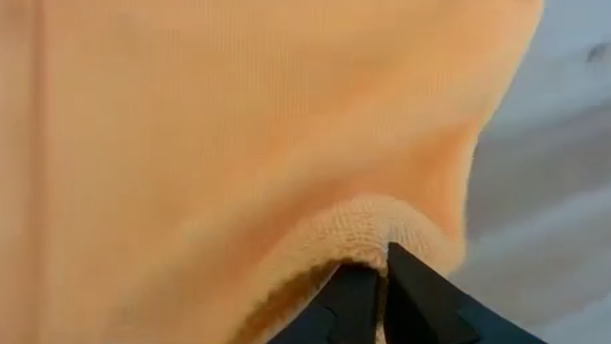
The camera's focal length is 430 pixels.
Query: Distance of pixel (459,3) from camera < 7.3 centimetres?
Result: no
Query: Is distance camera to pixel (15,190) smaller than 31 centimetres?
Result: yes
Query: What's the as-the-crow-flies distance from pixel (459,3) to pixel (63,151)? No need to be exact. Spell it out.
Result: fifteen centimetres
